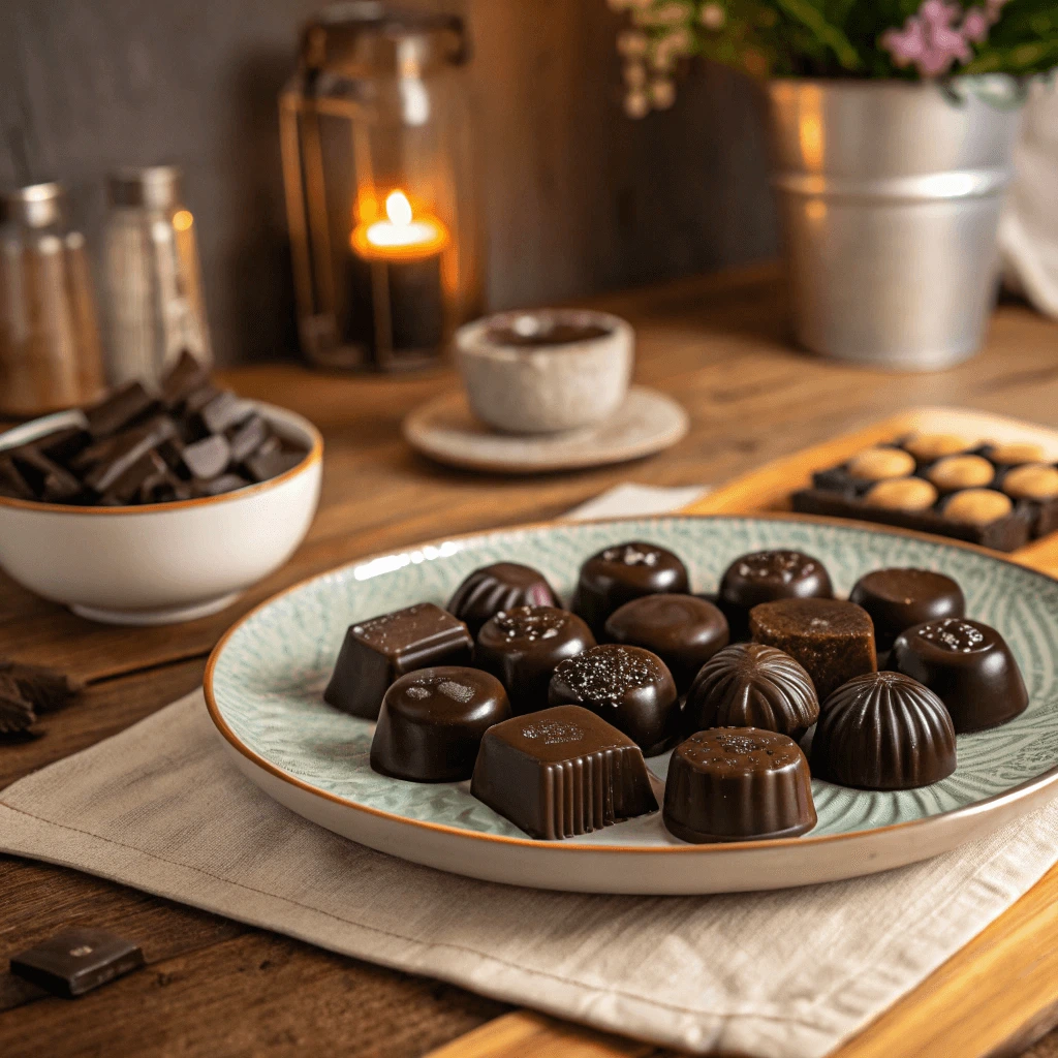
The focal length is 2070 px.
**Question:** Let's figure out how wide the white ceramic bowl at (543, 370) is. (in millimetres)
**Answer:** It measures about 62 mm.

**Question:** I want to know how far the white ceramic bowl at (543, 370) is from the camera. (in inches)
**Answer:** 29.5 in from the camera.

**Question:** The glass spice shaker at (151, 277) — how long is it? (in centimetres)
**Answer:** close to 8.5 cm

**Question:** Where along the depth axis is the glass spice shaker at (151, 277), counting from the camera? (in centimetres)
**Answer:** 81.0 cm.

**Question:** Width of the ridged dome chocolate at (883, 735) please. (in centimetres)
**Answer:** 2.8 cm

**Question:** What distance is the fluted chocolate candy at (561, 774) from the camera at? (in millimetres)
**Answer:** 475 mm or so.

